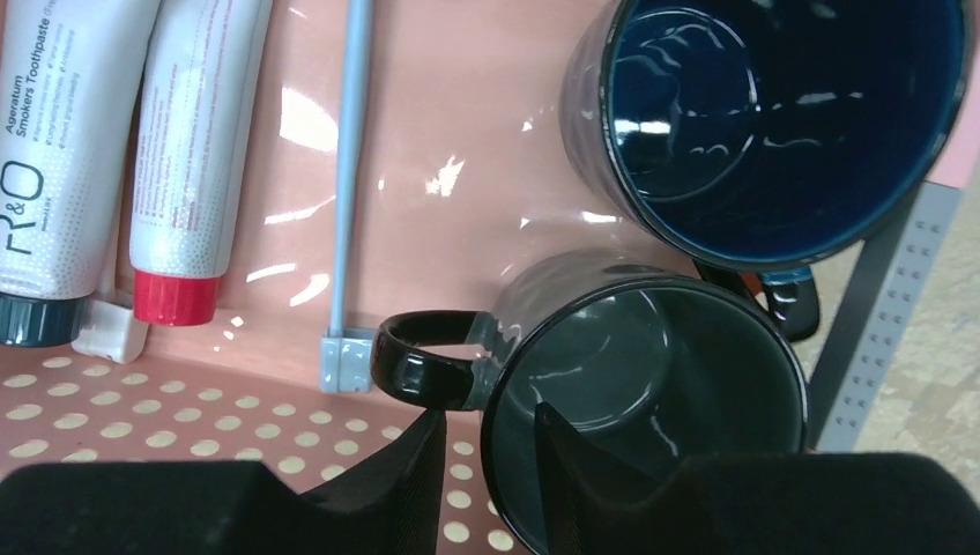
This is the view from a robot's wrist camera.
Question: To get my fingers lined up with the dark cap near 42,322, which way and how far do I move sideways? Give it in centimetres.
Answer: 15.5 centimeters left

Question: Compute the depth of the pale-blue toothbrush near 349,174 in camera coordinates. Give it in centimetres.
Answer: approx. 19.3 centimeters

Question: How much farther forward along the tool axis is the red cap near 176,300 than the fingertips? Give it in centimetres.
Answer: approx. 4.8 centimeters

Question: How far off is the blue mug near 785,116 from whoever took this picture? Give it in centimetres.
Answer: approx. 17.0 centimeters

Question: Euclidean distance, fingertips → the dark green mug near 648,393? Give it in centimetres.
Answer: approx. 7.7 centimeters

